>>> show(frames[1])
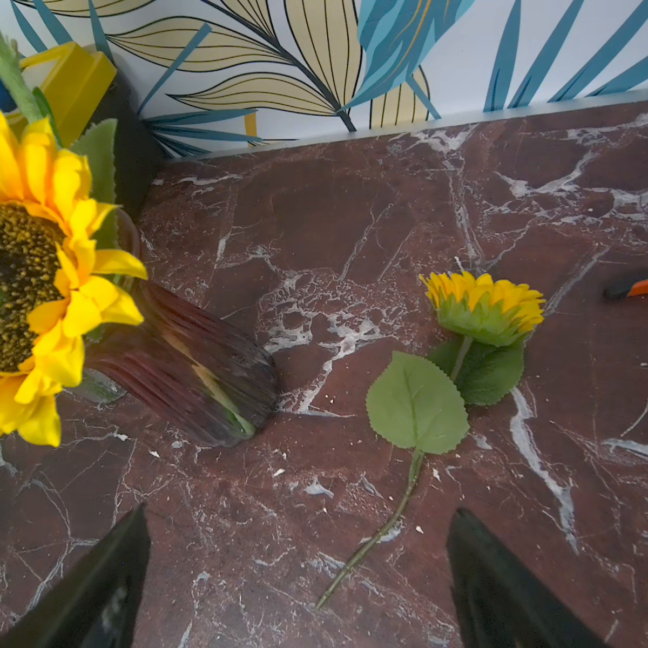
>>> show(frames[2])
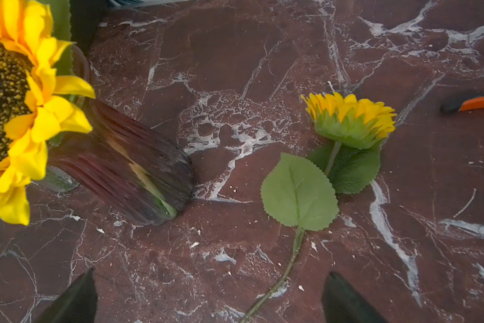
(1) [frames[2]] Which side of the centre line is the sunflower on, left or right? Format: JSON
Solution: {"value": "right"}
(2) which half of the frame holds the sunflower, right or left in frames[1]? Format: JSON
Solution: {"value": "right"}
